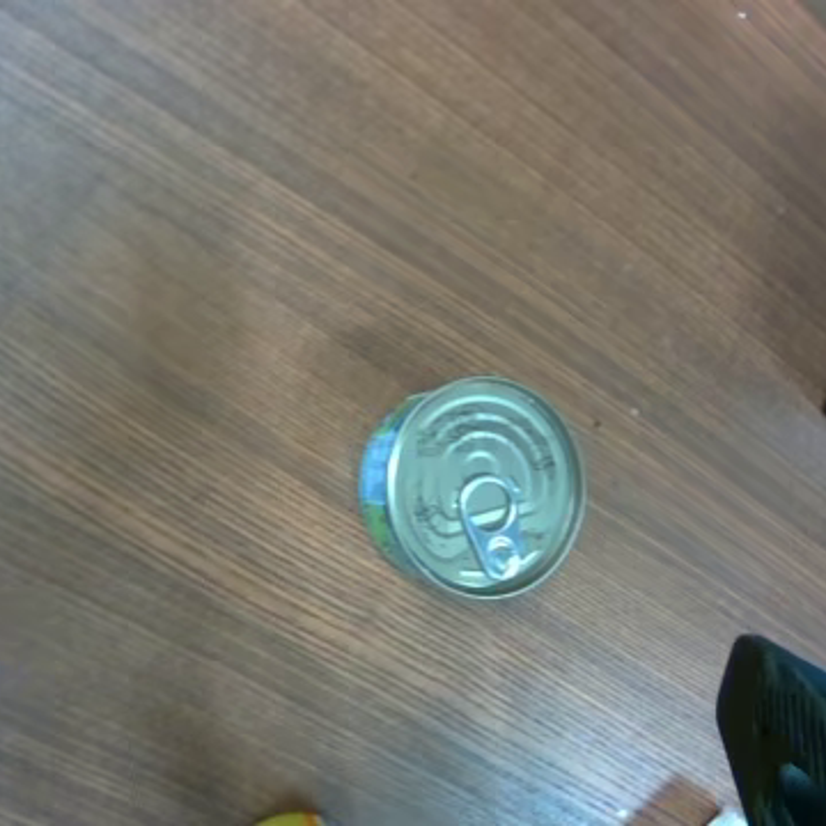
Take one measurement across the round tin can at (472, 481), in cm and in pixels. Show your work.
Actual span ≈ 7.4 cm
Endpoints: (472, 379), (472, 597)
Apparent span = 597 − 379 = 218 px
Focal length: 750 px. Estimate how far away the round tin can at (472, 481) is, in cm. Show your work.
Depth = focal length × actual span / apparent span = 750 × 7.4 / 218 = 25.5 cm
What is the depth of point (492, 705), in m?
0.283
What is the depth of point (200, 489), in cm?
25.7
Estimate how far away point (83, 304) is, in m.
0.251
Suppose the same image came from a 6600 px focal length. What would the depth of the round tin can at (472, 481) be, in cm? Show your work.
Depth = focal length × actual span / apparent span = 6600 × 7.4 / 218 = 224.0 cm
